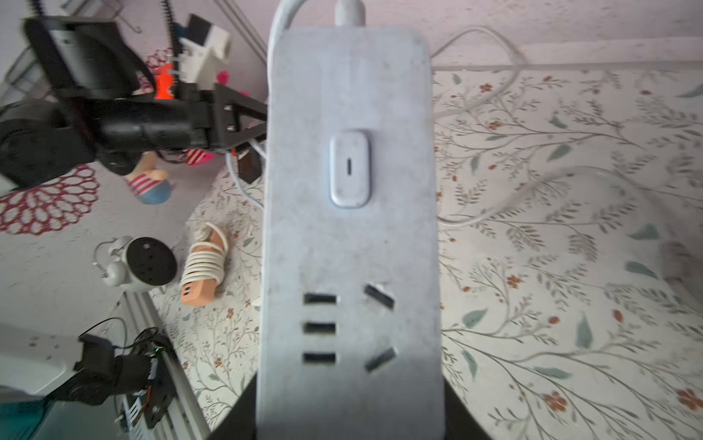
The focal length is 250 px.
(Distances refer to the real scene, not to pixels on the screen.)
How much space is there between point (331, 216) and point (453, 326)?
0.963 feet

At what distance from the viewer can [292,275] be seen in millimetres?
61

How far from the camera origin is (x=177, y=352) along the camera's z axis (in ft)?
1.657

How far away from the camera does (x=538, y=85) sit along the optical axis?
36.7 centimetres

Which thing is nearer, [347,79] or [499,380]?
[347,79]

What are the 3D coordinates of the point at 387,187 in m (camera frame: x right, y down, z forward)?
(0.010, -0.007, 0.065)

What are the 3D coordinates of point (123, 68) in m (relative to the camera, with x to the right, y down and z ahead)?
(-0.239, -0.146, 0.260)

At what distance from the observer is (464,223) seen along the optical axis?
32.8 centimetres

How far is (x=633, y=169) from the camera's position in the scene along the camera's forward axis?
0.274 meters

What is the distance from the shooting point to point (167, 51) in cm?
61.6

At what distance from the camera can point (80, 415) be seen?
1.881 ft

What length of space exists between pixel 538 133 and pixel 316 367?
0.414 meters

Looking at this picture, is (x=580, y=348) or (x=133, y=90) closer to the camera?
(x=580, y=348)

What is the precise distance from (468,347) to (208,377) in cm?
43.9

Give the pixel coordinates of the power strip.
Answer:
(350, 235)

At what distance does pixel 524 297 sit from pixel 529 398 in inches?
3.56

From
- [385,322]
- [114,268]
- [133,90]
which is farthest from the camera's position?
[114,268]

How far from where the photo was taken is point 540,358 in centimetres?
24.9
